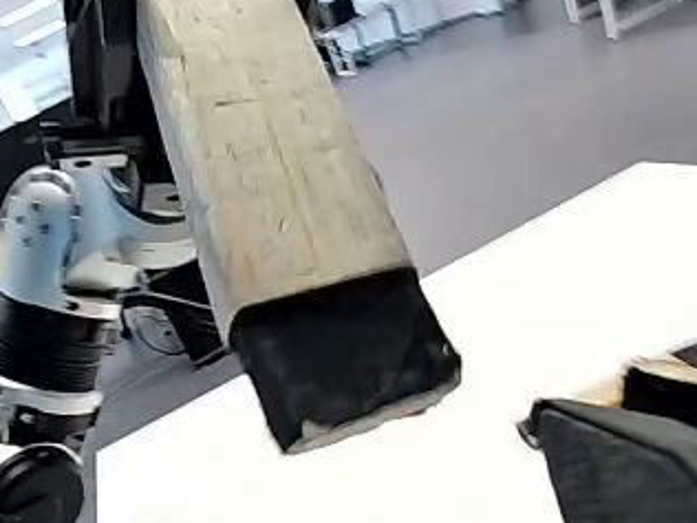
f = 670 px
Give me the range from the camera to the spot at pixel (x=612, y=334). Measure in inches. ~21.4in
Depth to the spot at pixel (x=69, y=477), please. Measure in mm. ~338mm
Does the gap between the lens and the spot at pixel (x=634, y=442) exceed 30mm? yes
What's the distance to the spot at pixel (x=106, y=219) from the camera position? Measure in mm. ~322mm
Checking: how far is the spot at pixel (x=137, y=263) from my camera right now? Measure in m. ~0.341m
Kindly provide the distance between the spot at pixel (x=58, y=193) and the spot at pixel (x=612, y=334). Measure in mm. ~417mm
